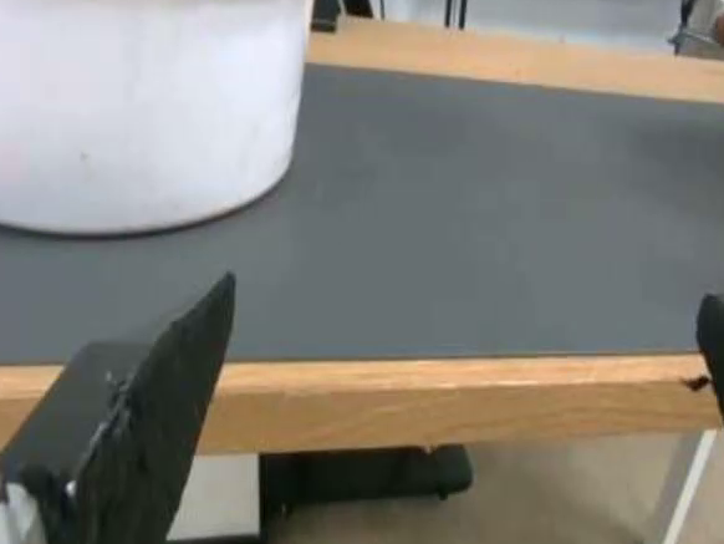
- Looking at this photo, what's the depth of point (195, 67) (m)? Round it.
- about 0.29 metres
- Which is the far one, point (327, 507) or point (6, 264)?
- point (327, 507)
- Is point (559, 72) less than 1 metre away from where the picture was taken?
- yep
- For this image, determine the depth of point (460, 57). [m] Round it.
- about 0.70 metres
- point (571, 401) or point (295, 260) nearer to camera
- point (571, 401)
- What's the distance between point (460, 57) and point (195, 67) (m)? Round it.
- about 0.46 metres
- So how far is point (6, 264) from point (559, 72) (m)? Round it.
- about 0.59 metres
